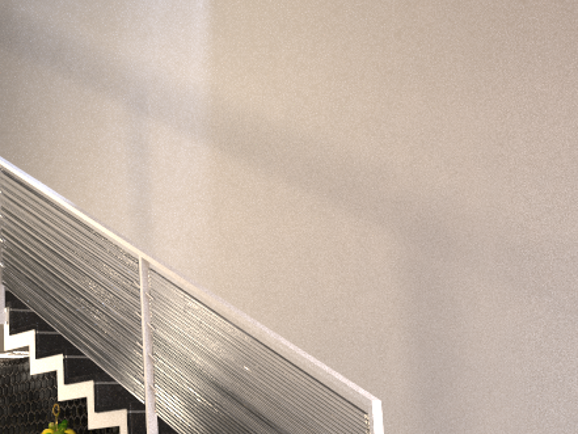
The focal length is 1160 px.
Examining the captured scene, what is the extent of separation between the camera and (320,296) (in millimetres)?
6042

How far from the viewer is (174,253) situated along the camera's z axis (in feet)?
23.1

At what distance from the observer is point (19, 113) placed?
867cm

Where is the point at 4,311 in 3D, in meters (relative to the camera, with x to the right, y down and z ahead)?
(-1.66, 0.55, 6.69)

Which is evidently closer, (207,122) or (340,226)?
(340,226)

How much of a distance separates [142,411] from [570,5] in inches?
109

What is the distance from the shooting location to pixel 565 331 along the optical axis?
4.92 meters

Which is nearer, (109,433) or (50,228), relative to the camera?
(50,228)

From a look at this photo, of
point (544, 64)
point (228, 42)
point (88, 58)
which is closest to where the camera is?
point (544, 64)

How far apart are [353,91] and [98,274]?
161cm

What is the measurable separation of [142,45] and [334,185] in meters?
2.10

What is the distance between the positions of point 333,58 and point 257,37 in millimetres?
669

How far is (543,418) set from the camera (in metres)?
4.96

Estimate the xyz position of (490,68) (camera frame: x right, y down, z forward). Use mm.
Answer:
(914, -671, 5346)

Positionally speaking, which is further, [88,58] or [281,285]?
[88,58]

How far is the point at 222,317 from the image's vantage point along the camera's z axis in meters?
5.12

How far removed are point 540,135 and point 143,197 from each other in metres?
3.01

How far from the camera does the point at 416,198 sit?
5.61 meters

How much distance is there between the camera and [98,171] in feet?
25.4

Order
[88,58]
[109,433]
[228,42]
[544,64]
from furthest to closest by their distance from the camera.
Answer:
1. [88,58]
2. [109,433]
3. [228,42]
4. [544,64]

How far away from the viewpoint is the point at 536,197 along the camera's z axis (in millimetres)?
5091

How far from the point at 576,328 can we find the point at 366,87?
1.74 metres

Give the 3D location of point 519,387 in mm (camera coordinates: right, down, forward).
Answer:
(998, 740, 5061)
